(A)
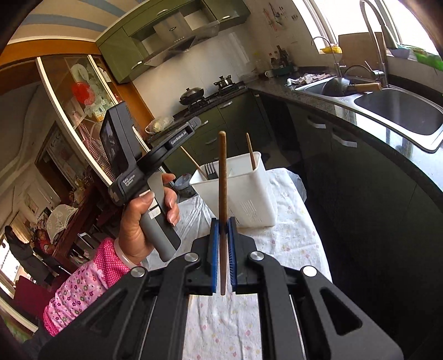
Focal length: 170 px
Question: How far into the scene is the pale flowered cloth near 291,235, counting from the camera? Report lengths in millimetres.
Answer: about 309 millimeters

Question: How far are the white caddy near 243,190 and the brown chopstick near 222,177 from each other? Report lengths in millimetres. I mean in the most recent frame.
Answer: about 185 millimeters

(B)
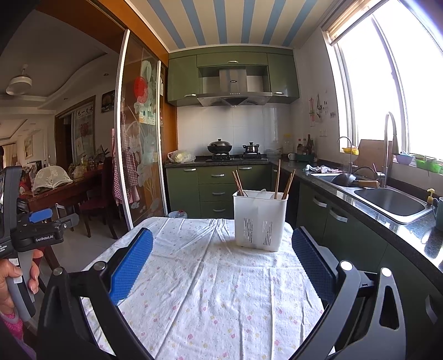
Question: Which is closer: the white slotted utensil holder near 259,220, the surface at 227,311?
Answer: the surface at 227,311

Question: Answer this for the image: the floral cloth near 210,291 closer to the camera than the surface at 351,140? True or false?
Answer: true

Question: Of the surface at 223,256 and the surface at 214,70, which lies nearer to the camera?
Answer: the surface at 223,256

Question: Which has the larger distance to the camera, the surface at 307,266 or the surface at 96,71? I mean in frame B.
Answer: the surface at 96,71

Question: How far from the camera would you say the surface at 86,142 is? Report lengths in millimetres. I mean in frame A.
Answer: about 951 millimeters

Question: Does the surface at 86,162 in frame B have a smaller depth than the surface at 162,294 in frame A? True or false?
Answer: false

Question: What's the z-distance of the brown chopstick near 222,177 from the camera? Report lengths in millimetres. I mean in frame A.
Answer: about 110 millimeters

